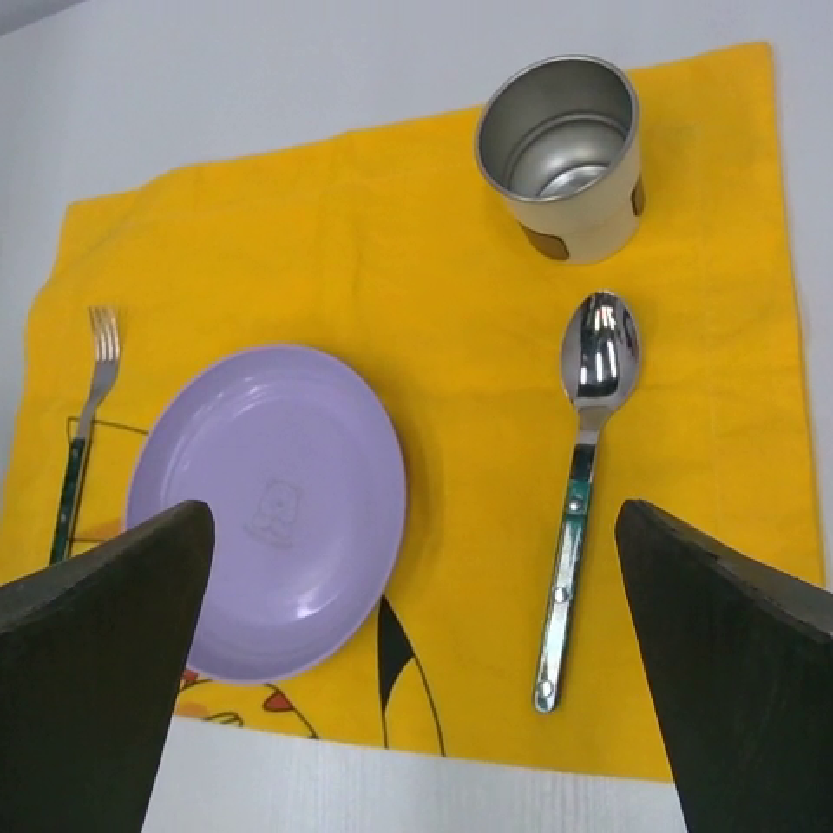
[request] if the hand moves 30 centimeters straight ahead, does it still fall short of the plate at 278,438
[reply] no
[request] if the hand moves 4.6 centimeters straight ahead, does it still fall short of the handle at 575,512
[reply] yes
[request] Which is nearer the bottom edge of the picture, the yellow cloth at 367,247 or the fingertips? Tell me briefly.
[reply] The fingertips are closer to the bottom edge than the yellow cloth at 367,247.
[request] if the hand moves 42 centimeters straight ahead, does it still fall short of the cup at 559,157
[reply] no
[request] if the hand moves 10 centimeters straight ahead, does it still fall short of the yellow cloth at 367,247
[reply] yes
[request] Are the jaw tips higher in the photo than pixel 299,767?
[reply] Yes.
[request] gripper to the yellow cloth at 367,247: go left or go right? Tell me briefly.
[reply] The yellow cloth at 367,247 lies to the gripper's left.
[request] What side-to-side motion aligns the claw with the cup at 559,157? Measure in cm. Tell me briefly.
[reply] The side-to-side move that centers the gripper on the cup at 559,157 is 7.6 centimeters right.
